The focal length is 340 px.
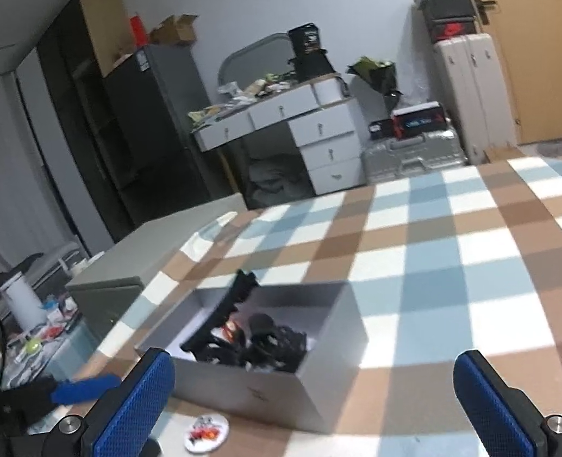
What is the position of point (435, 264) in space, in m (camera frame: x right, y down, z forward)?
(0.161, 0.036, 0.323)

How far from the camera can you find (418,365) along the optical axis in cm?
21.7

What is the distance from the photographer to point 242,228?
0.674 meters

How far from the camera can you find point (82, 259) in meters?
1.647

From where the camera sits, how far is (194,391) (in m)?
0.254

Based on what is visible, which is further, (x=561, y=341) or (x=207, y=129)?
(x=207, y=129)

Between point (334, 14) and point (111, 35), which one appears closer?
point (334, 14)

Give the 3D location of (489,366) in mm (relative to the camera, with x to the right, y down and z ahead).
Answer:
(64, 42, 83)

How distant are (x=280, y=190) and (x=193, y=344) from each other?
73.58 inches

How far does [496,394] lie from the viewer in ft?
0.231

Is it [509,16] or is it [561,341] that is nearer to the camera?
[561,341]

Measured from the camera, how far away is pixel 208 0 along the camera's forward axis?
201.1 centimetres

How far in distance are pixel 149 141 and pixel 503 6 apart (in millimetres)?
2472

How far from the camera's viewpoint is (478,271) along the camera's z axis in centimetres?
28.1

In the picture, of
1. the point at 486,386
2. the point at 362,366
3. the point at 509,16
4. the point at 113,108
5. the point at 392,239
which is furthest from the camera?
the point at 113,108

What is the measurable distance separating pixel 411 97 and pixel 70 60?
2.596 m

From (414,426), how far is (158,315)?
0.409 meters

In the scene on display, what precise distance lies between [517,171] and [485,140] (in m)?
1.185

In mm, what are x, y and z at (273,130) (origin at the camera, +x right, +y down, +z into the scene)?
(-62, -674, 2254)

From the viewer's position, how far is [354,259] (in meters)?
0.402

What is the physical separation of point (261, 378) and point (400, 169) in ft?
4.636

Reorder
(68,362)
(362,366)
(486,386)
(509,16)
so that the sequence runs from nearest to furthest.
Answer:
(486,386) < (362,366) < (68,362) < (509,16)

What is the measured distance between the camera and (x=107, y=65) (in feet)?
6.830
